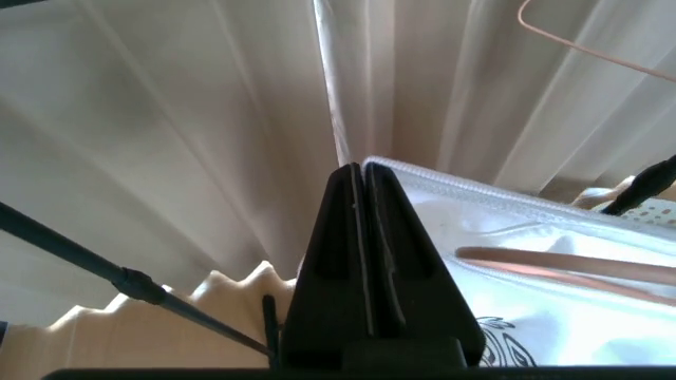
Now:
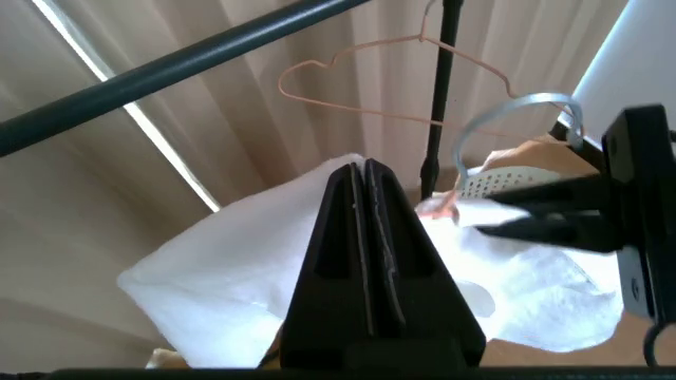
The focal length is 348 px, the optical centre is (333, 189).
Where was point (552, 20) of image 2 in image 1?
out of view
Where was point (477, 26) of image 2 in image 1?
out of view
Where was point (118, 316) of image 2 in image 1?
[198, 230]
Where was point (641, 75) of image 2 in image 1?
out of view
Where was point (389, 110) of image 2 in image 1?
[573, 95]
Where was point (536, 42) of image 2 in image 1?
out of view
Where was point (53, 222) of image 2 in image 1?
[182, 113]
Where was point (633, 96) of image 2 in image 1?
out of view
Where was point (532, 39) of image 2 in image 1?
out of view
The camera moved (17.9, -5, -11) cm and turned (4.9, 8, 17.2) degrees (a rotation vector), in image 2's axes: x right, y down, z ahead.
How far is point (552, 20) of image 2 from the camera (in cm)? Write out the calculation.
Same point in image 1: out of view, so can't triangulate
Depth ≈ 97.3 cm
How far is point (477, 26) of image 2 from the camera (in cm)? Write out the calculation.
Same point in image 1: out of view, so can't triangulate
Depth ≈ 83.7 cm
